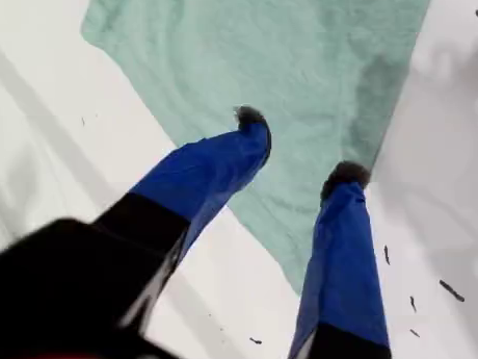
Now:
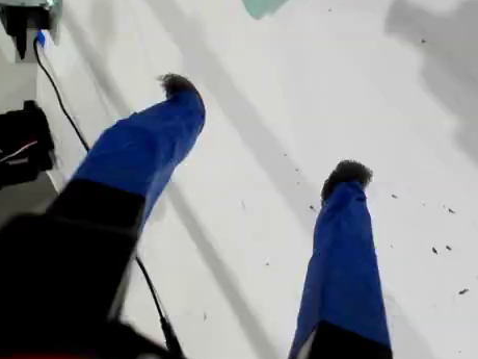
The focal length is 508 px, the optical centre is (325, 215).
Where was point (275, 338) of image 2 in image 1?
out of view
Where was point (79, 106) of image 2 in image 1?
out of view
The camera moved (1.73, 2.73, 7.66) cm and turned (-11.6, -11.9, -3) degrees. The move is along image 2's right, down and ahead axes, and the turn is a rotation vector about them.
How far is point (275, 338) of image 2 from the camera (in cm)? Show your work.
In image 1: out of view, so can't triangulate
Estimated depth: about 40.2 cm
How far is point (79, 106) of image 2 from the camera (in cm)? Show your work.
In image 1: out of view, so can't triangulate
Estimated depth: about 58.0 cm
